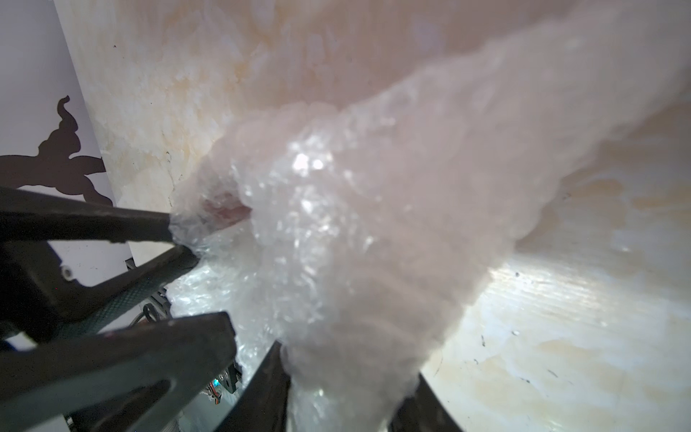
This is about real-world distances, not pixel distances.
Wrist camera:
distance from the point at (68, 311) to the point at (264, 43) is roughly 17.3 centimetres
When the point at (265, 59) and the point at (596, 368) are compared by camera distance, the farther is the point at (265, 59).
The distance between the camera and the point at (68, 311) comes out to 9.8 centimetres.
